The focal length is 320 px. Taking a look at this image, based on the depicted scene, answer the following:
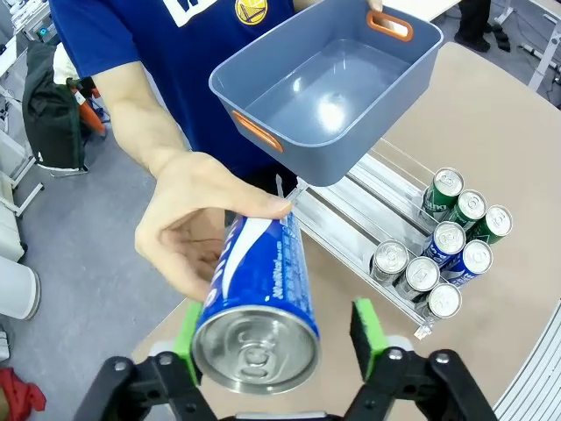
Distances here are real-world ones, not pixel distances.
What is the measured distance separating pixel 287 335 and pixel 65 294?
2103 mm

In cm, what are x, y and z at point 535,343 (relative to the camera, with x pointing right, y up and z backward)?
(49.4, -25.4, -43.3)

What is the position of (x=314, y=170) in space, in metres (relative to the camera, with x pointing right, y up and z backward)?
(0.035, 0.046, -0.340)

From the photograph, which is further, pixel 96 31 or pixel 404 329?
pixel 404 329

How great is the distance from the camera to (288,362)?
115mm

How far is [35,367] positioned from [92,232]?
1050 millimetres

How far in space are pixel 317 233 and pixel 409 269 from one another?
0.699ft

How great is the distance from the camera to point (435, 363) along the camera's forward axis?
9.0 centimetres

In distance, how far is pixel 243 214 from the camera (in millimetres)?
205

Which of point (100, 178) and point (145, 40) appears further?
point (100, 178)

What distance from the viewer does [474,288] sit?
50.6 cm

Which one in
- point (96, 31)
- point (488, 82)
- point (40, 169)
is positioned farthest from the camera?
point (40, 169)

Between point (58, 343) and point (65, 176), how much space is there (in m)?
1.252

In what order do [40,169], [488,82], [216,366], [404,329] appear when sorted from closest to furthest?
[216,366] → [404,329] → [488,82] → [40,169]

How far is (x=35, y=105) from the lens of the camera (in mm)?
1416

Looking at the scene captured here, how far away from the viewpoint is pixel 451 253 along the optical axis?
0.408 m

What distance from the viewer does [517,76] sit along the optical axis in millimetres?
1734

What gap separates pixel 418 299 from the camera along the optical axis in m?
0.478

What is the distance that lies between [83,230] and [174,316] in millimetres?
1625

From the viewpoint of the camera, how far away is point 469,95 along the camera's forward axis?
0.667 metres

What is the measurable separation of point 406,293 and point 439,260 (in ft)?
0.248

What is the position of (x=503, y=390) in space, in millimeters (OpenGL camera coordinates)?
(414, -331, -416)
